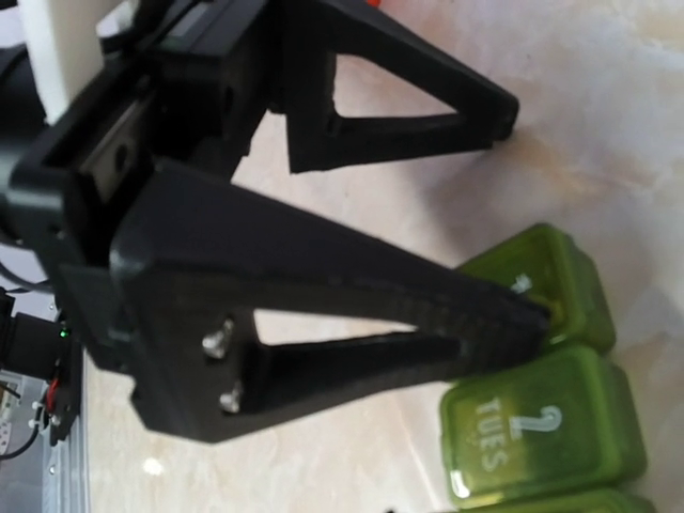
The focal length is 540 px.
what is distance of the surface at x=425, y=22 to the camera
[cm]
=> 22.2 centimetres
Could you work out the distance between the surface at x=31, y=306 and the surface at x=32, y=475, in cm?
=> 22.9 centimetres
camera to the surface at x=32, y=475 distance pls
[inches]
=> 21.7 inches
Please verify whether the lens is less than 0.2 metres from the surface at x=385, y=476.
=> yes
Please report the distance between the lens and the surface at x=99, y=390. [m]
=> 0.428 metres
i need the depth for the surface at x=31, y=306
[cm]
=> 67.3 centimetres
